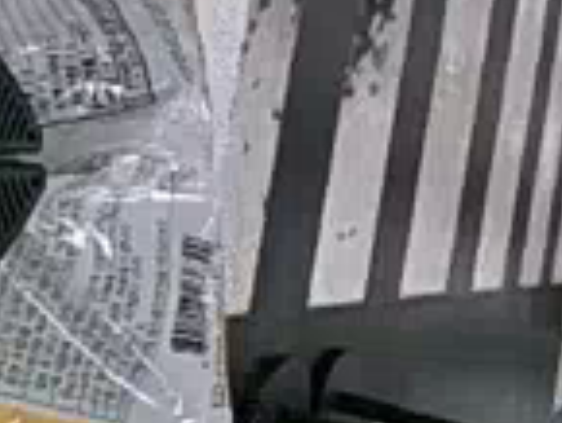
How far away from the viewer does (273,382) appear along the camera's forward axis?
2270 millimetres

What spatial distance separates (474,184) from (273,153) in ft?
5.83

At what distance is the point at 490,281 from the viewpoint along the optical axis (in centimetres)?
420.7

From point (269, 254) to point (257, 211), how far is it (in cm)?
14.7

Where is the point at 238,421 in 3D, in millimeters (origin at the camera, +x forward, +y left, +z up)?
(2214, 109, -535)

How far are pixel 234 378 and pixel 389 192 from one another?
3.221ft

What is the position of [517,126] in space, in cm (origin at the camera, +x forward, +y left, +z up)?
(420.1, -119.3, 43.4)

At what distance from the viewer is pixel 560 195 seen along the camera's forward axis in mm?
5372

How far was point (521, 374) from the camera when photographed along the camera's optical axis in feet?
16.92

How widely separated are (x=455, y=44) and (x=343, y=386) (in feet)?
4.47

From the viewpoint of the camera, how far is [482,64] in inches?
138.95

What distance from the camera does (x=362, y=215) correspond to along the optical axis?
8.833 ft

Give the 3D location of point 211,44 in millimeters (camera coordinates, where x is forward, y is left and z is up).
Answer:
(538, 45, 108)

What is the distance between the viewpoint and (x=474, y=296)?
13.166 ft

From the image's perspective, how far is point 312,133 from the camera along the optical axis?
2.30m

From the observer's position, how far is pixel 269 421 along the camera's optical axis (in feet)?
7.49

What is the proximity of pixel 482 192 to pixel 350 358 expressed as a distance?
4.472 feet
